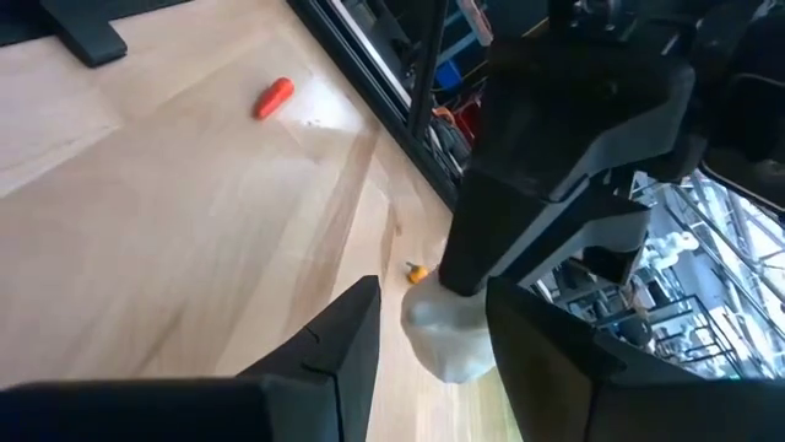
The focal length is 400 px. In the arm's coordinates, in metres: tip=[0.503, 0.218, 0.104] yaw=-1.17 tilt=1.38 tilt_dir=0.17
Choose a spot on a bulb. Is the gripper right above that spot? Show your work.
Bulb: at (453, 341)
Where the gripper would land: (408, 305)
Gap right in the picture ≈ 0.015 m
Gap up in the picture ≈ -0.006 m
Picture right, in the arm's axes = (cos(yaw), sin(yaw)) = (cos(-1.17), sin(-1.17)) = (0.390, -0.921)
Picture up, in the arm's axes = (-sin(yaw), cos(yaw)) = (0.921, 0.390)
Move = gap right × picture right + gap up × picture up = 0.015 × (0.390, -0.921) + (-0.006) × (0.921, 0.390) = (0.000, -0.016) m
New position = tip + move = (0.503, 0.218) + (0.000, -0.016) = (0.503, 0.202) m
Distance to move = √(0.000² + (-0.016)²) = 0.016 m
Lined up (within 0.02 m)? 0.016 < 0.02, so yes
